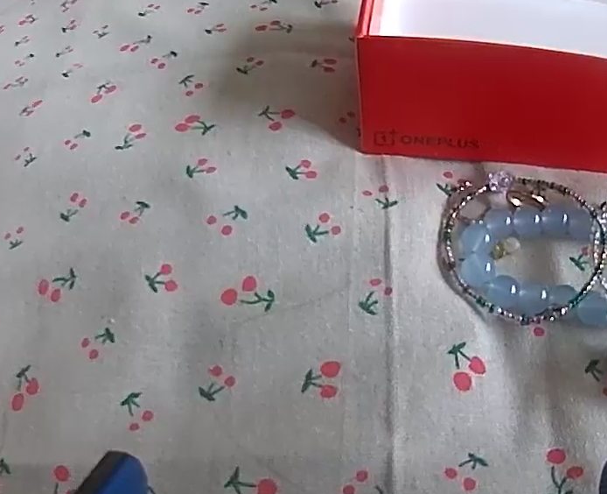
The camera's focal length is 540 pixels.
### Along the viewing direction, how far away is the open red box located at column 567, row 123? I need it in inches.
7.1 inches, roughly.

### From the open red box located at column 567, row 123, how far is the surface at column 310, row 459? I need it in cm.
14.8 centimeters

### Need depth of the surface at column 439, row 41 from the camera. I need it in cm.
Maybe 16.5 centimeters.

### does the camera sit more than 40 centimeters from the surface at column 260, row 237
nope

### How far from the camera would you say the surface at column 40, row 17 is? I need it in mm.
The surface at column 40, row 17 sits about 322 millimeters away.

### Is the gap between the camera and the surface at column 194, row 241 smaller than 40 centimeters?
yep

